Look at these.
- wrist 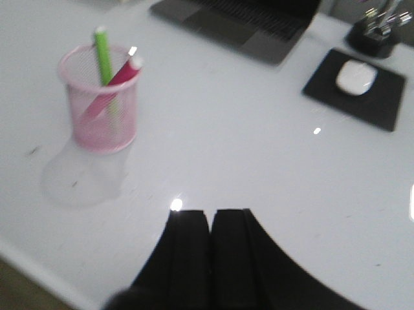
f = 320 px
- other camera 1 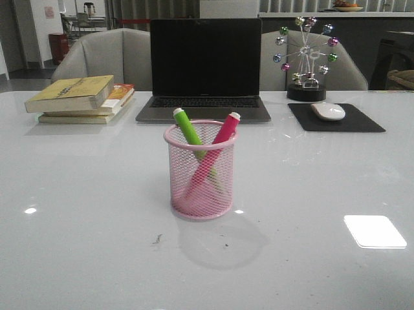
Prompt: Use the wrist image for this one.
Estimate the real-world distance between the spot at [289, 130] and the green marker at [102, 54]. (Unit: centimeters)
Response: 28.6 centimetres

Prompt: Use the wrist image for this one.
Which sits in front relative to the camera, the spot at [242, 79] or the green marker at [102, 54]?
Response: the green marker at [102, 54]

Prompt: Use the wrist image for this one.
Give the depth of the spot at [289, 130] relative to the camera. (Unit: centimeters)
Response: 48.7 centimetres

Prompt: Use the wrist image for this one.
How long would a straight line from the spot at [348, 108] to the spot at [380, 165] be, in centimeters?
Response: 12.5 centimetres

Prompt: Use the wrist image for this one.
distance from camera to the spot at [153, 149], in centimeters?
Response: 41.9 centimetres

